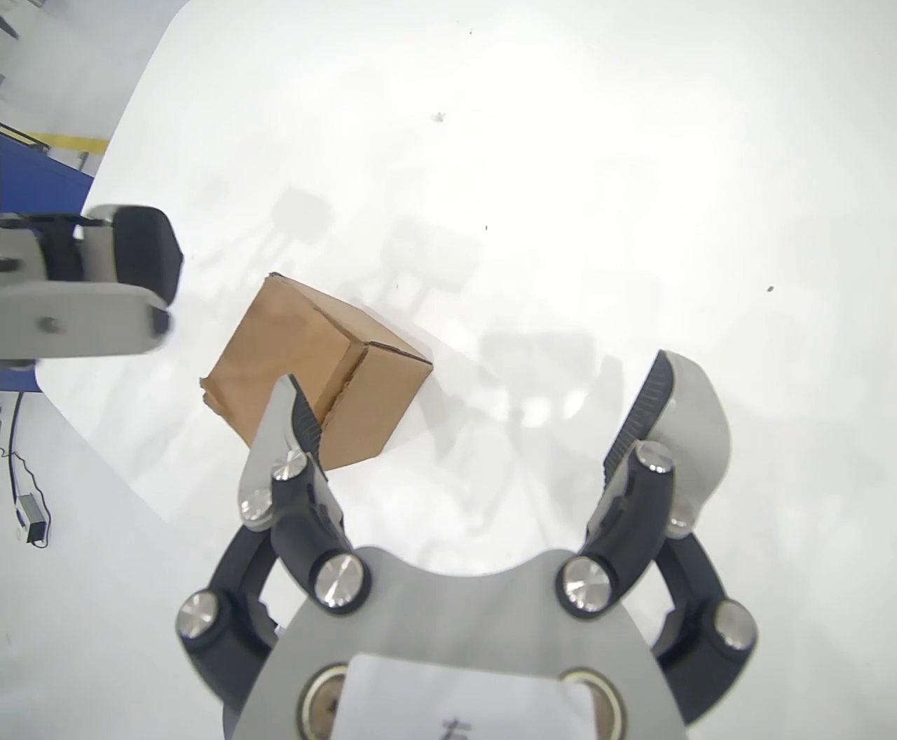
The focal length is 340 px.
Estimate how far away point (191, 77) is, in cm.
38.6
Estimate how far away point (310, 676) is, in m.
0.046
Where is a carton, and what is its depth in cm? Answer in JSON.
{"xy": [309, 371], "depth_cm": 15.8}
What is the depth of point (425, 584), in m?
0.057
